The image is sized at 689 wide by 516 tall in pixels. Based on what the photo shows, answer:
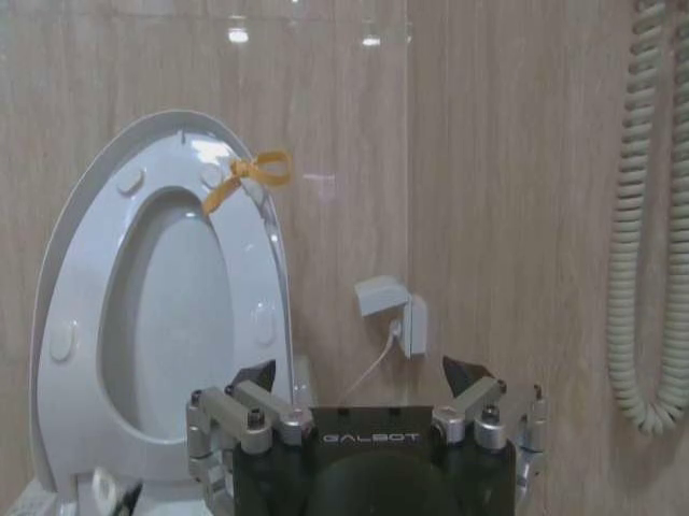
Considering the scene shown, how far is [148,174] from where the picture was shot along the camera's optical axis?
57.3 centimetres

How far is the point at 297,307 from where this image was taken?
0.878 meters

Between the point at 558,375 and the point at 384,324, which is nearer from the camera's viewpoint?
the point at 558,375

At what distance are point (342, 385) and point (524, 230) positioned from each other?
23.23 inches

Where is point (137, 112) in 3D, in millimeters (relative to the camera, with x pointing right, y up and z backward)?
(-493, 264, -810)

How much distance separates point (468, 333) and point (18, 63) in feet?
3.430

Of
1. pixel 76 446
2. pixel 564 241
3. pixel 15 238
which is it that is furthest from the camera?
pixel 15 238

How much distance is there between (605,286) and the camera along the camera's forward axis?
312 mm

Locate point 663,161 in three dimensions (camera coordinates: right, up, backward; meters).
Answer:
(0.213, 0.050, -0.232)

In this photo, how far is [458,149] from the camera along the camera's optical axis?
60.7 centimetres

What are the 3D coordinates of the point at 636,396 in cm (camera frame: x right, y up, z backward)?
(23.7, -8.3, -28.2)

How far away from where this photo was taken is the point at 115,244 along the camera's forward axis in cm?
55.0

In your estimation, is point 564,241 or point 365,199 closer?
point 564,241

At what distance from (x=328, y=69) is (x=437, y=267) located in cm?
45.8

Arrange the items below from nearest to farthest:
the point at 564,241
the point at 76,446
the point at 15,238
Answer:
the point at 564,241 < the point at 76,446 < the point at 15,238

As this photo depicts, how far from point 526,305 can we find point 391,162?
20.93 inches

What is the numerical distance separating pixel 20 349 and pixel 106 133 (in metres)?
0.419

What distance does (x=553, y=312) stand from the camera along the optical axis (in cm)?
37.7

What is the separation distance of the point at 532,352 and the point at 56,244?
699 millimetres

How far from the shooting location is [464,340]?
0.589 m

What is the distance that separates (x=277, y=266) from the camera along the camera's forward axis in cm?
55.6

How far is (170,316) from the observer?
0.592m

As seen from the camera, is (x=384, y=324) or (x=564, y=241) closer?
(x=564, y=241)
